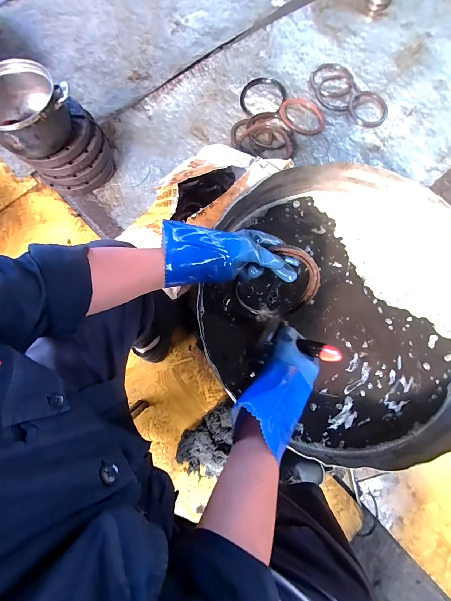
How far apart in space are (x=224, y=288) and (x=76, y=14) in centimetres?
136.7

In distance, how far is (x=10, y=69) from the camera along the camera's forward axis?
2.206 feet

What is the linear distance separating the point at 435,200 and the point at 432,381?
35.0 cm

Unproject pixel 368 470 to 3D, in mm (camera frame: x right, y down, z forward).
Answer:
(407, 486, 752)

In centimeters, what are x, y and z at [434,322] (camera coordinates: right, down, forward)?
(42.7, 4.5, 54.0)

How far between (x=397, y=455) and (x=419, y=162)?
36.51 inches

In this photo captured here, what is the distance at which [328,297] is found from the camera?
0.553 metres

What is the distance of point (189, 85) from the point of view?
0.930 meters

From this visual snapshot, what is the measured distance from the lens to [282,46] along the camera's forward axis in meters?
0.958

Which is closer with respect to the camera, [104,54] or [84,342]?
[84,342]

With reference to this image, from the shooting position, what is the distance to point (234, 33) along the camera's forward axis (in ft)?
3.469

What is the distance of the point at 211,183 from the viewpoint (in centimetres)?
82.7

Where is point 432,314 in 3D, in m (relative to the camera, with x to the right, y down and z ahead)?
(0.426, 0.029, 0.542)

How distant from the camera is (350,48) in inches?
39.51

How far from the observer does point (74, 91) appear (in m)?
0.983

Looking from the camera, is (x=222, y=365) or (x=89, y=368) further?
(x=222, y=365)

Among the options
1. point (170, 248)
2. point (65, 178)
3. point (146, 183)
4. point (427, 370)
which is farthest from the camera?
point (146, 183)

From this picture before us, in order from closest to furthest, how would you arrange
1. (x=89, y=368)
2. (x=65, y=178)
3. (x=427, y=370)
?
1. (x=89, y=368)
2. (x=427, y=370)
3. (x=65, y=178)

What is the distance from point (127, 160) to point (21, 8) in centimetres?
92.4

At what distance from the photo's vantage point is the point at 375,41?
100.0 cm

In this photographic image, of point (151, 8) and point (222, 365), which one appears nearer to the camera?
point (222, 365)

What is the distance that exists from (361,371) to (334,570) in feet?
0.992

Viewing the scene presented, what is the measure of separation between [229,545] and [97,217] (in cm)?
88.8
